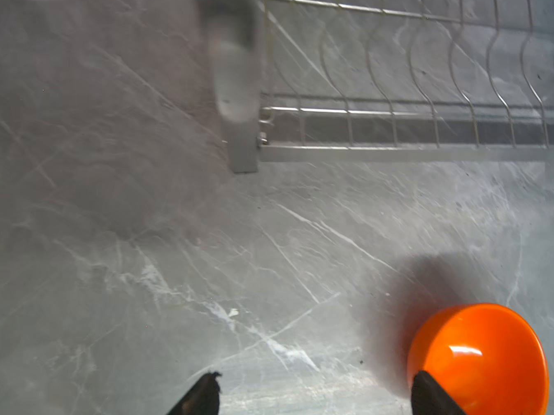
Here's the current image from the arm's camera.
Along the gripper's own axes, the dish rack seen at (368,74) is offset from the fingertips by 1.9 inches to the right, 3.7 inches up and 9.4 inches forward.
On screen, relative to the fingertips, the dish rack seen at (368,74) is higher.
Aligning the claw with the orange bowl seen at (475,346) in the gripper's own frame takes 5.7 inches to the right and 4.5 inches down.
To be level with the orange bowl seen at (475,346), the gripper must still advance 4.6 inches.
